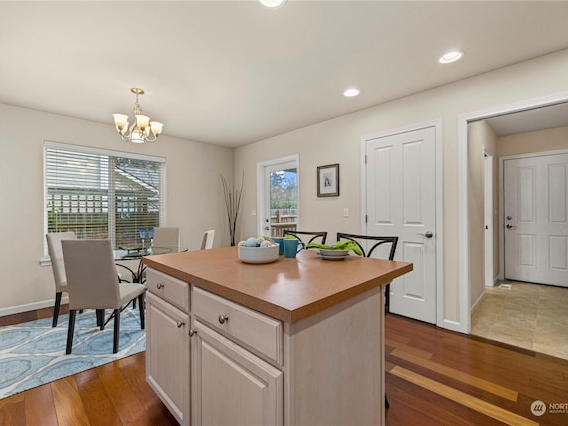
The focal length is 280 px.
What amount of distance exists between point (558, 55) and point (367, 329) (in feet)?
8.64

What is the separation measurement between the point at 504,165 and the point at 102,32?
5512 millimetres

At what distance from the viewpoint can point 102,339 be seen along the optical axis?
2.51m

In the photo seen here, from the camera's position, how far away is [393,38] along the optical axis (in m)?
2.00

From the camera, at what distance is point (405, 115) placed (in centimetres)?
298

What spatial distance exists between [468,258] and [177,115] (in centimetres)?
360

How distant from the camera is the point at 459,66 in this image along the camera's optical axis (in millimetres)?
2364

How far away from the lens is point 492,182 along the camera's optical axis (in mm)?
4317

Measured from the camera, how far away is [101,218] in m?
3.85

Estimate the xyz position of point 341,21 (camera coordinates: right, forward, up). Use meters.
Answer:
(0.38, 1.82, 1.25)

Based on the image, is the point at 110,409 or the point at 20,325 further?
the point at 20,325

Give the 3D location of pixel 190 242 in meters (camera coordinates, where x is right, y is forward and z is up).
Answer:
(-1.56, 4.67, -0.50)

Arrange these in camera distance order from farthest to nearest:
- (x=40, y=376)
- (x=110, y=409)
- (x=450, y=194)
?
(x=450, y=194) > (x=40, y=376) > (x=110, y=409)

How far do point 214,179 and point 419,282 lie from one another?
3630 millimetres

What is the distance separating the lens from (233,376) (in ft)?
3.38

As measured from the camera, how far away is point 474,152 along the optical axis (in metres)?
3.26

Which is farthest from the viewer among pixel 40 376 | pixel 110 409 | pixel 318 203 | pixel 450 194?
pixel 318 203

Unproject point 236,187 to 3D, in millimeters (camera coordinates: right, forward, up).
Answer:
(-894, 5251, 486)

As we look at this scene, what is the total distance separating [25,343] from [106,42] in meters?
2.59

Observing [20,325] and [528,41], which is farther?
[20,325]

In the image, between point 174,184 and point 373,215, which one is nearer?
point 373,215

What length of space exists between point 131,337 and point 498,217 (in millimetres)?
5441

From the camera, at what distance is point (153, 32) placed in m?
1.91
